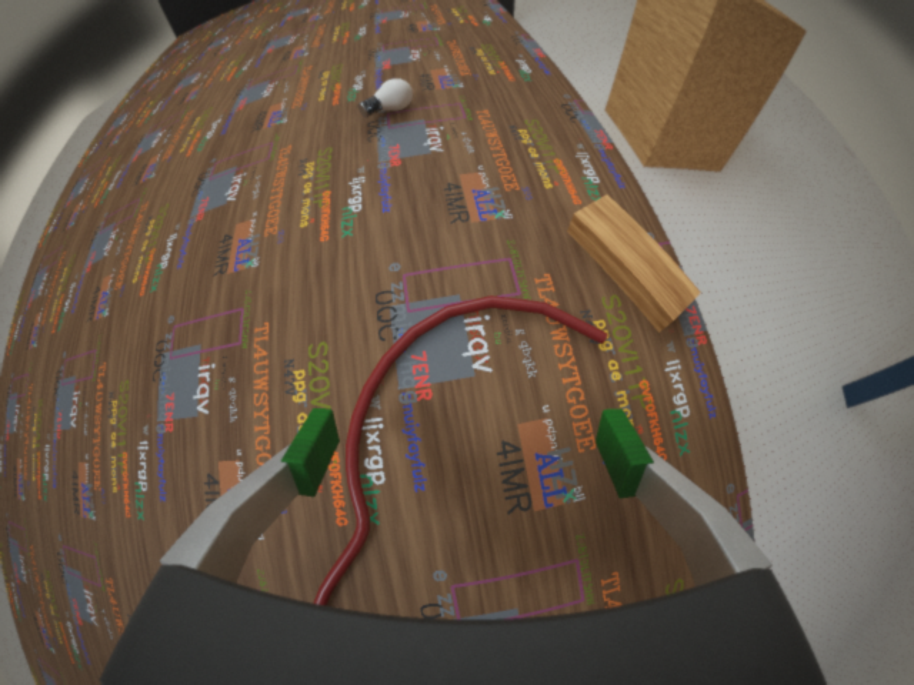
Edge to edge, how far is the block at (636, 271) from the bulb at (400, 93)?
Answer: approximately 15.7 cm
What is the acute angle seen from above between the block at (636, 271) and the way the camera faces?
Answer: approximately 32°
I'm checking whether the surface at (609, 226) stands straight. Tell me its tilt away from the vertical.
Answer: approximately 90°
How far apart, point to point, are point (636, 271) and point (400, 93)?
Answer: approximately 20.5 cm
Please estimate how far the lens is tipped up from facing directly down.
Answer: approximately 20°
